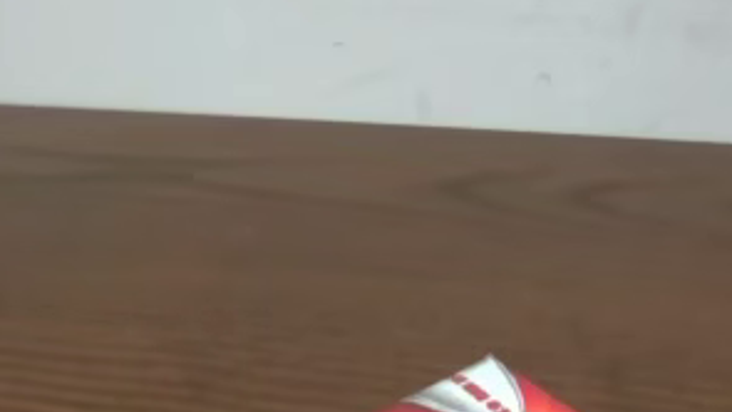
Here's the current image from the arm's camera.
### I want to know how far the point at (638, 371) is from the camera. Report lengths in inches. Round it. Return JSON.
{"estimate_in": 15}

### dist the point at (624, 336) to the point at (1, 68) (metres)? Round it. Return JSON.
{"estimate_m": 0.55}

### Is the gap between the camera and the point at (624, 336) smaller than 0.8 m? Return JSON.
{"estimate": true}

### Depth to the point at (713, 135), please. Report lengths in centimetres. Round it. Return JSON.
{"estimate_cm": 61}

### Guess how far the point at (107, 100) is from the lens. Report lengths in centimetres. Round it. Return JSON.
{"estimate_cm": 69}

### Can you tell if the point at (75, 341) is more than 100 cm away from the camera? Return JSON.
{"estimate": false}

